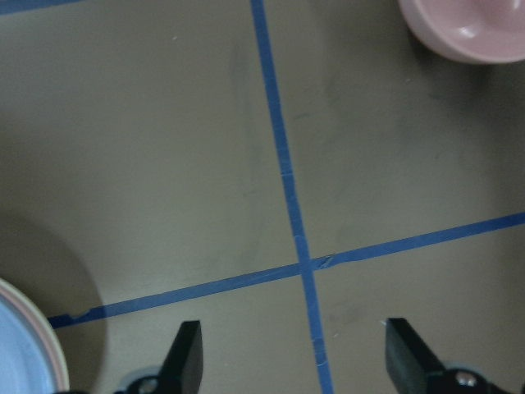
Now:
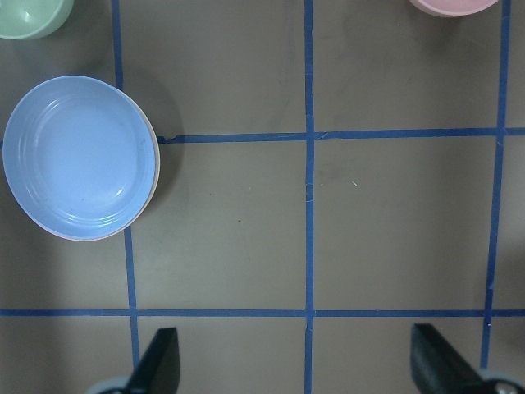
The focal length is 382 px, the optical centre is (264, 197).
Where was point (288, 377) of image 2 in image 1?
out of view
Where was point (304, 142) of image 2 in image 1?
[299, 277]
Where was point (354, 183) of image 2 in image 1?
[385, 323]
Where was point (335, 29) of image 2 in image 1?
[315, 101]
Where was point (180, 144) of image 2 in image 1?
[100, 320]
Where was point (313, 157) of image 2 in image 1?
[317, 297]
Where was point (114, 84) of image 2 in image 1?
out of view
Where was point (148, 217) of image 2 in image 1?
out of view
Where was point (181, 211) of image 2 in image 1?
out of view
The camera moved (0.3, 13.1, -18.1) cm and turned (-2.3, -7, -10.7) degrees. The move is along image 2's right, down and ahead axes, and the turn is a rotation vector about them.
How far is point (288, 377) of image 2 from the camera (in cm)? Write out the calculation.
Same point in image 1: out of view, so can't triangulate
Estimated depth ≈ 53.3 cm
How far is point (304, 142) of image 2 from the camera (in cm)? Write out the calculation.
Same point in image 1: (299, 277)
Lens distortion: small
Corrected for the turn = (299, 277) rotated by (2.3, 7, 10.7) degrees = (332, 272)
Shift in y = 272 − 142 = 130 px
Pixels from centre = 272 − 197 = 75 px
Depth = (focal length × move down − pixels from centre × move ahead) / shift = (382 × 13.1 − 75 × (-18.1)) / 130 = (5004.2 − (-1357.5)) / 130 = 6361.7 / 130 = 48.9 cm
